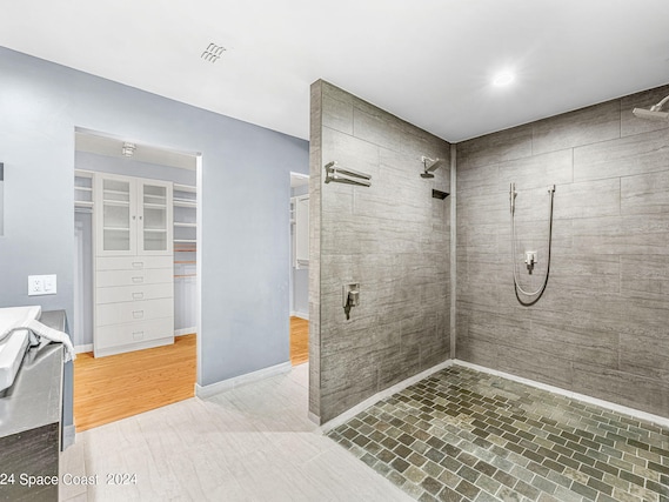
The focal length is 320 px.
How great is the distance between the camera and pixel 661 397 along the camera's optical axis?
2.26 m

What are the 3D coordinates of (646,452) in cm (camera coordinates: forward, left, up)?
(193, -195, -126)

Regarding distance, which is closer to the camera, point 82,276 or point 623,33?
point 623,33

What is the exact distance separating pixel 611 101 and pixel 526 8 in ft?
4.97

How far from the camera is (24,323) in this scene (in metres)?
1.46

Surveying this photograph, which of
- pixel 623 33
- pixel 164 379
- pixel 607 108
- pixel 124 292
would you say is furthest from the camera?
pixel 124 292

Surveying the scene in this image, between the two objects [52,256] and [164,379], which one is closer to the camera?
[52,256]

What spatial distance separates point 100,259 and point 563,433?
4.92m

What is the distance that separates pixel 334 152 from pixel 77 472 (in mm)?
2535

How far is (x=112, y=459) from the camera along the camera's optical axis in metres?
2.01

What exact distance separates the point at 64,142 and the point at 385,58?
2161 mm

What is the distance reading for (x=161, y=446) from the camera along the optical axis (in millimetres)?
2147

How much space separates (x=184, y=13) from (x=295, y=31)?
0.57 metres

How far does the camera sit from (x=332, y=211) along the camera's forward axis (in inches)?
94.5

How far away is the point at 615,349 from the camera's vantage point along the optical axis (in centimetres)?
246

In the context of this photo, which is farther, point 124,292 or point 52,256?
point 124,292

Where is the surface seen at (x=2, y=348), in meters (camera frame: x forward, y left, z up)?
(1.19, 1.16, -0.34)

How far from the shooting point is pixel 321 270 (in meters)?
2.34

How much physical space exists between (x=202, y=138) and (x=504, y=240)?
2.95 metres

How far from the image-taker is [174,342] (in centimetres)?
457

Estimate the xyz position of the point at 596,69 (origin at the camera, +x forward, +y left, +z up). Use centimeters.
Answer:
(208, -175, 121)

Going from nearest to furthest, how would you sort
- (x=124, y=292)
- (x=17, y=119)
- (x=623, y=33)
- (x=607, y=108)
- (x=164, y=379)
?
(x=623, y=33)
(x=17, y=119)
(x=607, y=108)
(x=164, y=379)
(x=124, y=292)

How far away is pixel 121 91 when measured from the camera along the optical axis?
7.96ft
